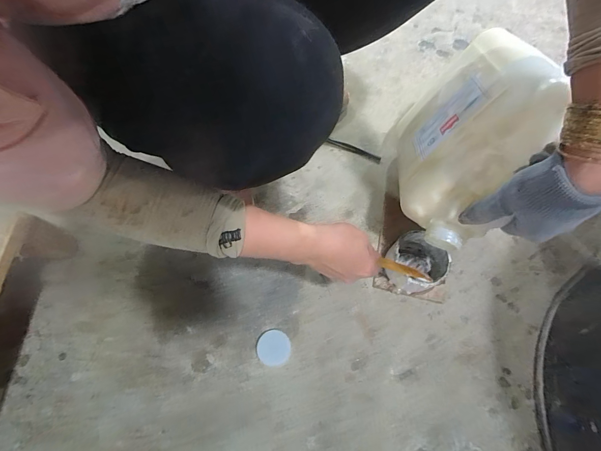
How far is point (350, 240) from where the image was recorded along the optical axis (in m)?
0.313

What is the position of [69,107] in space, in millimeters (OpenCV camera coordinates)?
(-157, -80, 196)

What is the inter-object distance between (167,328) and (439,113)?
48.9 centimetres

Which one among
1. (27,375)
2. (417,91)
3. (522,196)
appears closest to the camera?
(522,196)

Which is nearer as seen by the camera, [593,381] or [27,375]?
[593,381]

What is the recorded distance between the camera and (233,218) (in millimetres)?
272

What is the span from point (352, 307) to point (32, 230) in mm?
458

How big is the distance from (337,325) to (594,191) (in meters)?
0.322

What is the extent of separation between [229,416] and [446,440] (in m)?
0.284

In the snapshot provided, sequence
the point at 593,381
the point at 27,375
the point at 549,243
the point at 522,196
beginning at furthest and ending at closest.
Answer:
the point at 549,243
the point at 27,375
the point at 593,381
the point at 522,196

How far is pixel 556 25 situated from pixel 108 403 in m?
1.243

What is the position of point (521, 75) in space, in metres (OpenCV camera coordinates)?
(0.226, -0.153, 0.294)

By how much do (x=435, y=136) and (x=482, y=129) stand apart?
0.248ft

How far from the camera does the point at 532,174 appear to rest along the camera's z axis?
0.777 ft

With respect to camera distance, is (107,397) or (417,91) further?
(417,91)

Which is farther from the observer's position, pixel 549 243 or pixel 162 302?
pixel 549 243

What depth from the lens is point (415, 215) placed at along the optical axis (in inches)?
14.66

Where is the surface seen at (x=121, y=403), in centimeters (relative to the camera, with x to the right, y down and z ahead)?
(-23.4, 23.3, 37.7)

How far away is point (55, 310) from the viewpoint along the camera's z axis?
16.60 inches

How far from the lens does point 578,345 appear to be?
365 mm

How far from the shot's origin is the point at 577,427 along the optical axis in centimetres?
34.2

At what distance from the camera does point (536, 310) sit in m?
0.445

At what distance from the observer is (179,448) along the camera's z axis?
0.364 m
